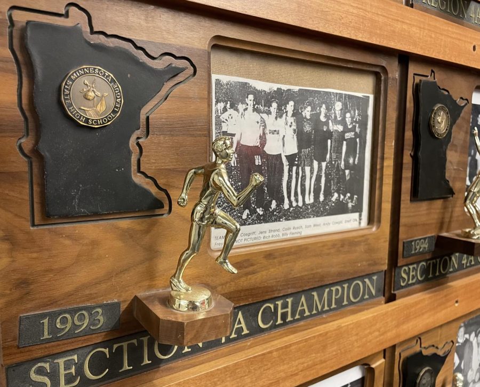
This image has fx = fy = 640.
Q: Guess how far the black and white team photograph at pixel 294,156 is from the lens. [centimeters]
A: roughly 60.6 cm
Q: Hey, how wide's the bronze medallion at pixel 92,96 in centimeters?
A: roughly 4.7 cm
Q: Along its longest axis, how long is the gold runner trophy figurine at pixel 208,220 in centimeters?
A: roughly 13.6 cm
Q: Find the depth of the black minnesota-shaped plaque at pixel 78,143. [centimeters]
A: roughly 47.7 cm
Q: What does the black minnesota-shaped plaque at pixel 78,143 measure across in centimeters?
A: roughly 14.2 cm
